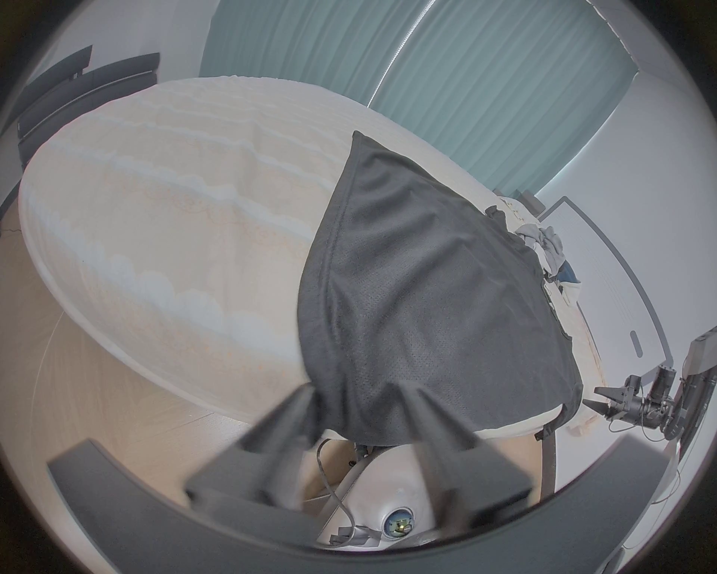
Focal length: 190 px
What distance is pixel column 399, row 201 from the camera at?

0.202 m.

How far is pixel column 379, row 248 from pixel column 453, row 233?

0.147 m.

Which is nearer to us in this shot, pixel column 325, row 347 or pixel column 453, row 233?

Pixel column 325, row 347.

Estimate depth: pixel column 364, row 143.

0.278 m.

